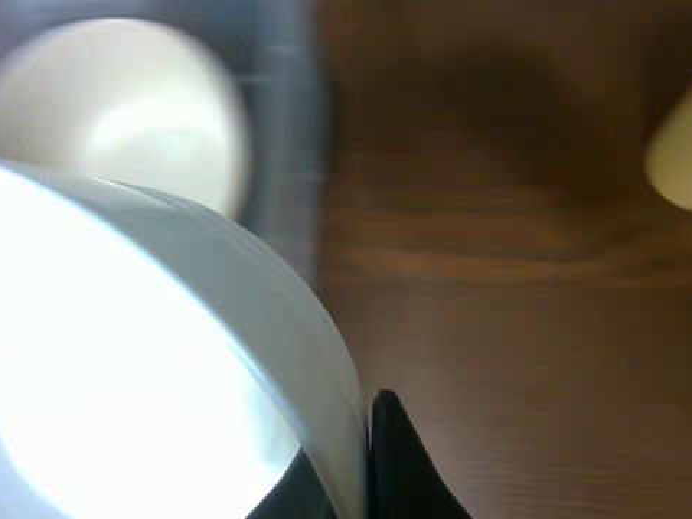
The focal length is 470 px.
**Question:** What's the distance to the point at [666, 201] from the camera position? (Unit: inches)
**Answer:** roughly 11.2 in

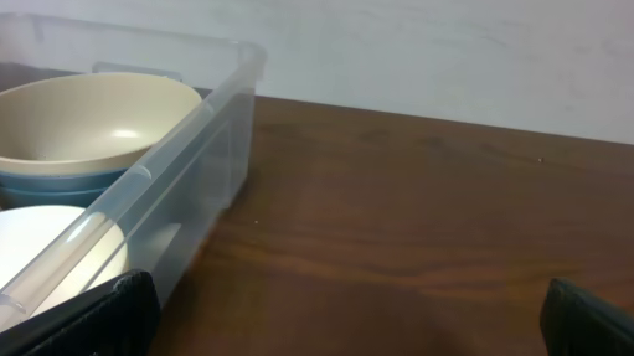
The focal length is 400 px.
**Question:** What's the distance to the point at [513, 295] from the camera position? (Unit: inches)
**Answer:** roughly 12.5 in

